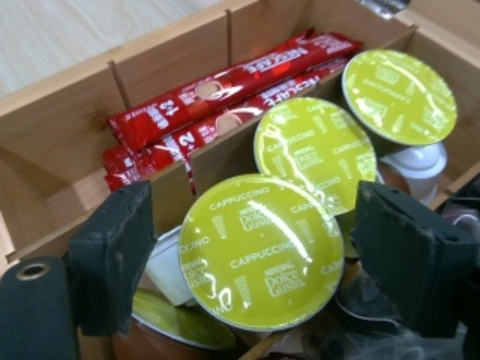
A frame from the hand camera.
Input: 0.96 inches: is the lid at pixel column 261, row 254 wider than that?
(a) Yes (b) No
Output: (a)
